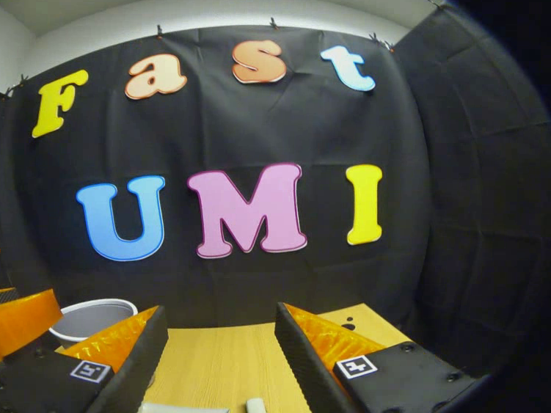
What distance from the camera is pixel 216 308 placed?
1.796ft

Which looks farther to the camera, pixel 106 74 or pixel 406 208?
pixel 406 208

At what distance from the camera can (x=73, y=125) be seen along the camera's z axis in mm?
398

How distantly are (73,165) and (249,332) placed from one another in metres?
0.699

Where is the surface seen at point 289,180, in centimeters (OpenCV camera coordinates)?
(3.3, -6.6, 53.2)

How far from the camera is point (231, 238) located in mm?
523

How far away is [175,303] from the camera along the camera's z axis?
1.701 feet

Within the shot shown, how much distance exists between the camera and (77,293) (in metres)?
0.429

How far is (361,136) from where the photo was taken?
1.863ft

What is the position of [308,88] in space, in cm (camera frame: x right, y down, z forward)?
(10.2, -33.2, 52.2)

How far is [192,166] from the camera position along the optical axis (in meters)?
0.481

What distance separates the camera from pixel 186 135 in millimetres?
471

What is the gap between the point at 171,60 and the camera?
1.441 feet

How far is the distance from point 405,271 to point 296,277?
0.401 metres

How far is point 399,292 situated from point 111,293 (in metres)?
0.896

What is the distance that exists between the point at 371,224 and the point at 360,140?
24.7 centimetres

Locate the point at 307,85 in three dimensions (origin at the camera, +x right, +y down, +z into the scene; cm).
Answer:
(10.2, -34.2, 52.1)

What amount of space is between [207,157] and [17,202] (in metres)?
0.562

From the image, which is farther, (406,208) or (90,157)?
(406,208)

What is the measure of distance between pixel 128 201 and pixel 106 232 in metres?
0.106
